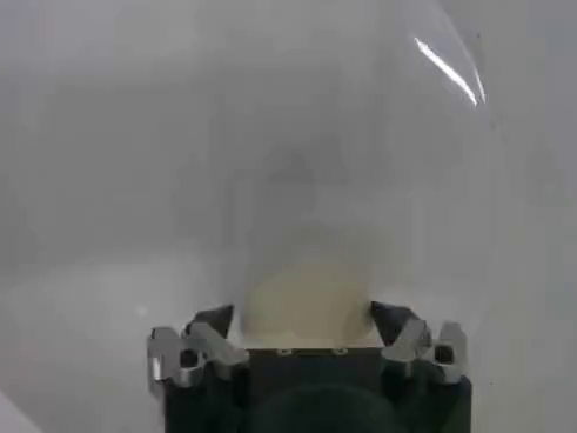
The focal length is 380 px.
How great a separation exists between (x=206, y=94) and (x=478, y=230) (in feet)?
0.605

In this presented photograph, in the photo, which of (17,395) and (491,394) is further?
(491,394)

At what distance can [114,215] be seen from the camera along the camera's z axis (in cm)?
20.2

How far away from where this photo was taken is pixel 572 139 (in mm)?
253

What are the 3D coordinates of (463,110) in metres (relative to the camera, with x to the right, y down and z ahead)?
(0.106, -0.064, 0.232)

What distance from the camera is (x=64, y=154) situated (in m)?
0.195

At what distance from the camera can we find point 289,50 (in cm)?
20.7

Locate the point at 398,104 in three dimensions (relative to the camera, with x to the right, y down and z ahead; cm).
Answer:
(6.4, -6.5, 22.4)

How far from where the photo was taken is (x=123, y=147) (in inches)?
7.82

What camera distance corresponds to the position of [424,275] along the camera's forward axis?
9.39 inches

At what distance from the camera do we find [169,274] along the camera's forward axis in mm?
211

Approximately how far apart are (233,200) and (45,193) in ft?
0.318

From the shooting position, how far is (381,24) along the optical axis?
21.8 centimetres

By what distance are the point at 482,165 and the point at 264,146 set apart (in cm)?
13.6

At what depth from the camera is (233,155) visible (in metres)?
0.209

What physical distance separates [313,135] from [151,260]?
0.113 m

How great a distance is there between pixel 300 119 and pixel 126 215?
108 mm

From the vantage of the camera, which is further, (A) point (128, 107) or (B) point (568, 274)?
(B) point (568, 274)

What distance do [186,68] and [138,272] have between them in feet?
0.365

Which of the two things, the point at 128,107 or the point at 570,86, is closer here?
the point at 128,107

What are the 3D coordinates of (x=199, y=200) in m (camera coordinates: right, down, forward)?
(-0.049, -0.009, 0.209)
